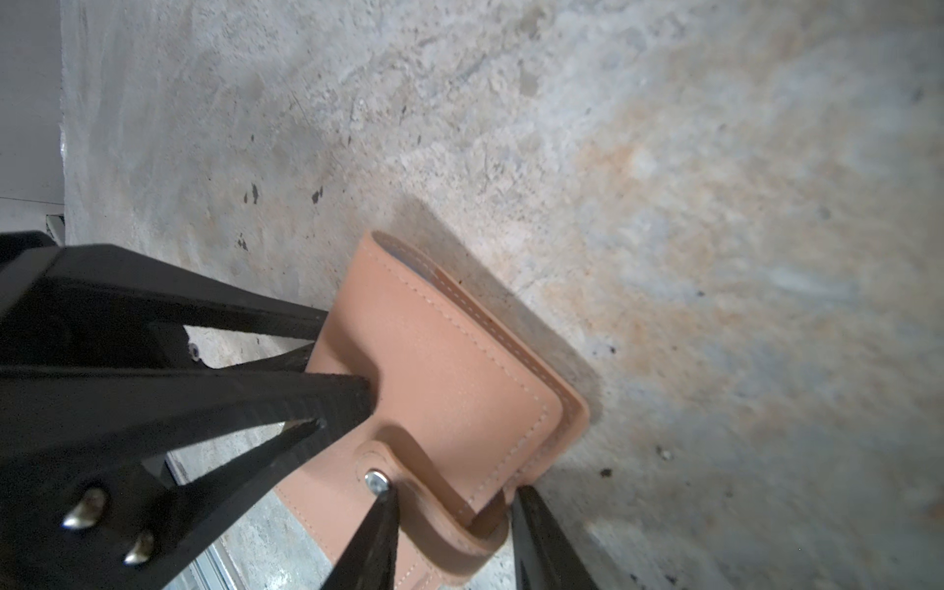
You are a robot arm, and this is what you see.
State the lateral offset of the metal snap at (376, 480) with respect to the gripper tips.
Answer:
left by 2.2 cm
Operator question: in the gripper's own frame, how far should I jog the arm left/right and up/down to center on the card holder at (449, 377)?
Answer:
left by 0.1 cm; up by 3.3 cm
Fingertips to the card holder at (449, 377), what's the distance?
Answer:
3.5 cm
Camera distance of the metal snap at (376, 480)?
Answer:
9.7 cm
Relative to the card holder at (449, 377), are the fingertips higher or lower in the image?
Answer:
lower
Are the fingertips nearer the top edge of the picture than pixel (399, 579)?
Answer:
yes
